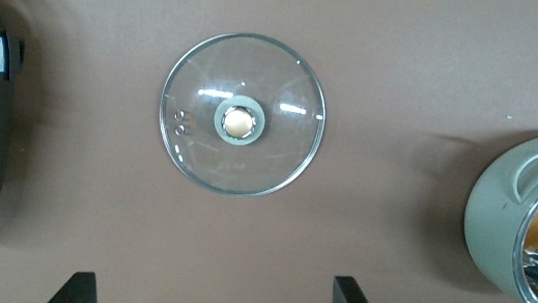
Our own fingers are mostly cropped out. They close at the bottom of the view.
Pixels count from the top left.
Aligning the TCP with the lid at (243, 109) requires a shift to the right.
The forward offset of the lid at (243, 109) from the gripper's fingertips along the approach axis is 38.0 cm.
